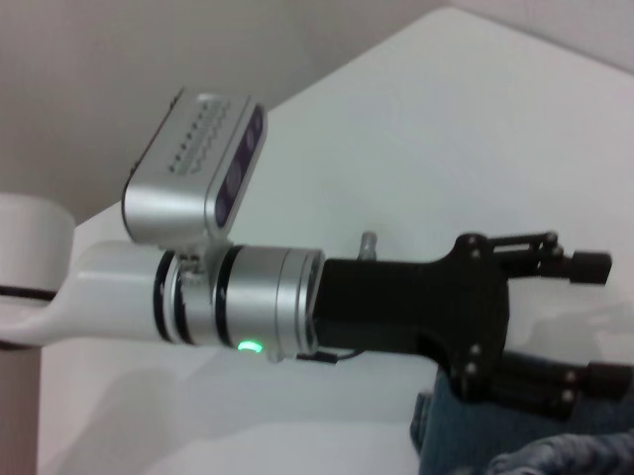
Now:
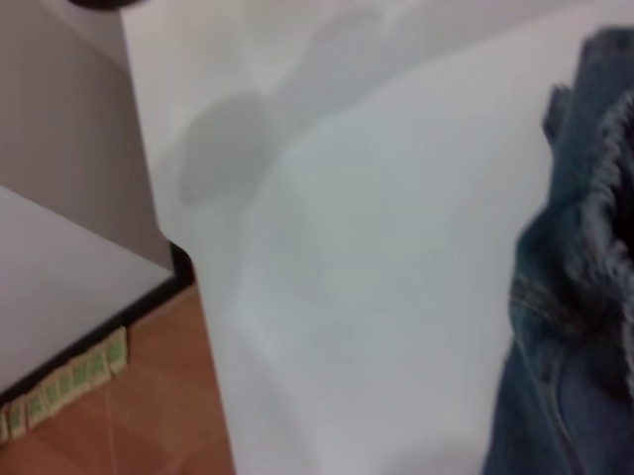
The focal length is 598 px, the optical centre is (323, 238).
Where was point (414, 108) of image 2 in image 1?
[311, 409]
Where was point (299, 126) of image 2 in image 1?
[202, 417]
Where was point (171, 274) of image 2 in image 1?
out of view
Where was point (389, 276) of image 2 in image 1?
out of view
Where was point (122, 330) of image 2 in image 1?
out of view
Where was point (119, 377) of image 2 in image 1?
out of view
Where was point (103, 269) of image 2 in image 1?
out of view
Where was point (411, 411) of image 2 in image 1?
out of view
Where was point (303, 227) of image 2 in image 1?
out of view
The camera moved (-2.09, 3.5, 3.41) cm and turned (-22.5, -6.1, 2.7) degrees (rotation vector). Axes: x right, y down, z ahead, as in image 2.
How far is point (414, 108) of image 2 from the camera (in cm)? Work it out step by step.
Same point in image 1: (311, 409)
Lens distortion: small
Without the rotation = (311, 409) rotated by (22.5, 6.1, -2.7) degrees = (377, 168)
Shift in y = 168 - 108 = 60 px
Pixels from centre = 168 - 238 = -70 px
Depth = (focal length * move down - pixels from centre * move ahead) / shift = (598 * 3.5 - (-70) * 3.41) / 60 = (2093 - (-238.7)) / 60 = 2331.7 / 60 = 38.9 cm
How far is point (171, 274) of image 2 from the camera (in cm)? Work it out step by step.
Same point in image 1: out of view, so can't triangulate
Estimated depth: about 136.5 cm
